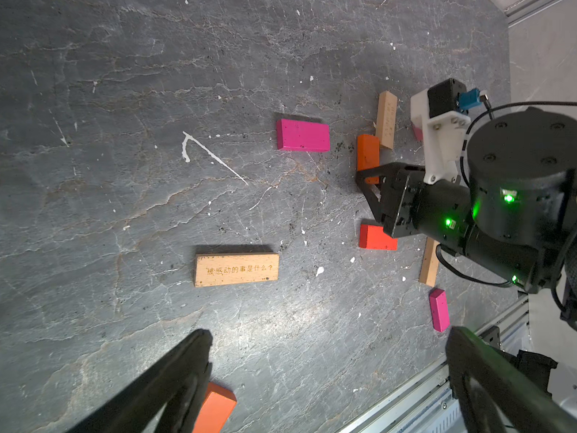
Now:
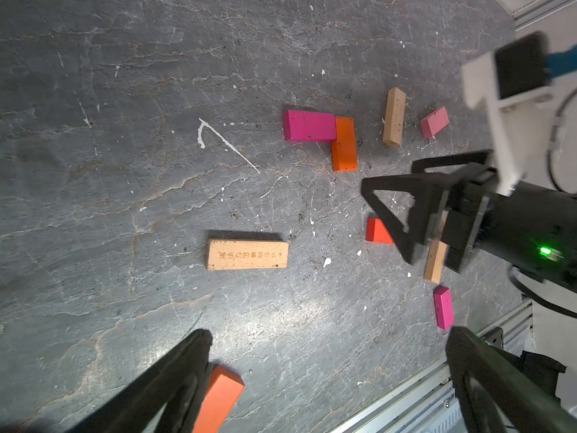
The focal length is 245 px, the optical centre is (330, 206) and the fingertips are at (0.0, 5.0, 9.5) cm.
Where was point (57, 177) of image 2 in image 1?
[34, 200]
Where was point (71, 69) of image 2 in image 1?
[46, 87]
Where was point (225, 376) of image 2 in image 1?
[216, 393]
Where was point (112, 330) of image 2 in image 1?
[98, 353]
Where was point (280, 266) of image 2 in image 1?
[271, 279]
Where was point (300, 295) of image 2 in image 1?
[293, 306]
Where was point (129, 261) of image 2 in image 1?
[113, 282]
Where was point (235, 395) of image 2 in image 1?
[228, 411]
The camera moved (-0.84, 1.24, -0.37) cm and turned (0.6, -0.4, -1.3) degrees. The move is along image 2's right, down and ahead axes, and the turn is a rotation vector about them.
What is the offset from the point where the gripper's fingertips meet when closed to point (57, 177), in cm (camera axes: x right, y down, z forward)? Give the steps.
Same point in image 1: (34, 200)
Lens distortion: small
Without the rotation = (34, 200) rotated by (-0.6, 0.4, 1.3) degrees = (38, 196)
Shift in x = 38 - 57 = -19 px
Pixels from centre = 38 - 330 = -292 px
Depth = (focal length × move right - pixels from centre × move ahead) / shift = (245 × (-0.84) - (-292) × (-0.37)) / (-19) = (-205.8 - 108.04) / (-19) = -313.84 / (-19) = 16.5 cm
Right of the camera ≈ -18.4 cm
Down from the camera ≈ -1.8 cm
From the fingertips = (right, down, depth) - fingertips = (-18.4, -1.8, 16.5) - (0.0, 5.0, 9.5) = (-18.4, -6.8, 7.0) cm
Is that point where the fingertips would close? no
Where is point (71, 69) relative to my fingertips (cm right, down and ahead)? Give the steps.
Same point in image 1: (46, 87)
Lens distortion: small
Without the rotation = (46, 87) rotated by (-0.6, 0.4, 1.3) degrees = (54, 85)
Shift in x = 54 - 71 = -17 px
Pixels from centre = 54 - 330 = -276 px
Depth = (focal length × move right - pixels from centre × move ahead) / shift = (245 × (-0.84) - (-276) × (-0.37)) / (-17) = (-205.8 - 102.12) / (-17) = -307.92 / (-17) = 18.1 cm
Right of the camera ≈ -19.2 cm
Down from the camera ≈ -9.5 cm
From the fingertips = (right, down, depth) - fingertips = (-19.2, -9.5, 18.1) - (0.0, 5.0, 9.5) = (-19.2, -14.5, 8.6) cm
Is that point where the fingertips would close? no
